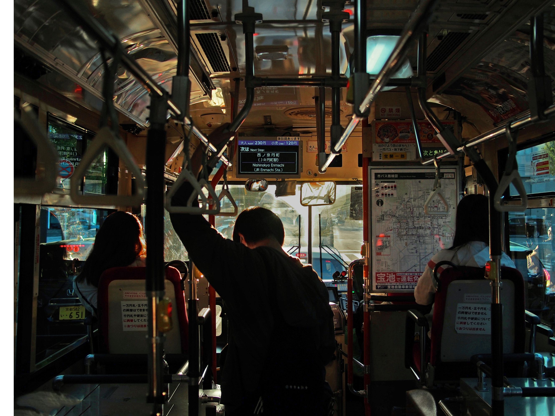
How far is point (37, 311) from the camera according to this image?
2546 millimetres

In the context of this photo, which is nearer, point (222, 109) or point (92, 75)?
point (92, 75)

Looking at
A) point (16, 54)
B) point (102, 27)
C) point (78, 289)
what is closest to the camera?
point (102, 27)

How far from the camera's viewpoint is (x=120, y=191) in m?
3.85

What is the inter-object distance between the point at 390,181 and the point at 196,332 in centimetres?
215

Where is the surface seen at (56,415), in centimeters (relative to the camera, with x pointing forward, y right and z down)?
(184, -99, 93)

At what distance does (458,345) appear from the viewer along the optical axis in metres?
2.52

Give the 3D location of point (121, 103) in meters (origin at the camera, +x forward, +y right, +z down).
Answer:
(3.10, -1.17, -0.79)

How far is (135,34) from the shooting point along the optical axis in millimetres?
2320

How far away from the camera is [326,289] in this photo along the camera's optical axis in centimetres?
191

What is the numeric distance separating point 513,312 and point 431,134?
1691 mm

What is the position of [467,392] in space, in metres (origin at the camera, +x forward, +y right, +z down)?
(2.08, 0.98, 0.95)

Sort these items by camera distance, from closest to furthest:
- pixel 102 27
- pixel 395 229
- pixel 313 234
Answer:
1. pixel 102 27
2. pixel 395 229
3. pixel 313 234

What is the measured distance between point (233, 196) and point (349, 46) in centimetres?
372

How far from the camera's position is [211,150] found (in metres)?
1.68

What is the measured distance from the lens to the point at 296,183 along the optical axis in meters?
5.69

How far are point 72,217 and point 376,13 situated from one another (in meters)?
2.50

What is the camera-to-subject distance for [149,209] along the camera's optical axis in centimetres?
96

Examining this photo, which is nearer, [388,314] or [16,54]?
[16,54]

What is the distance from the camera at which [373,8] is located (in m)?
2.16

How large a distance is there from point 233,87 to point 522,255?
287 cm

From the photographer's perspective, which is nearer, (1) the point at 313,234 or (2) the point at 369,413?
(2) the point at 369,413

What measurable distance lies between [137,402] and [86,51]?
1908 millimetres
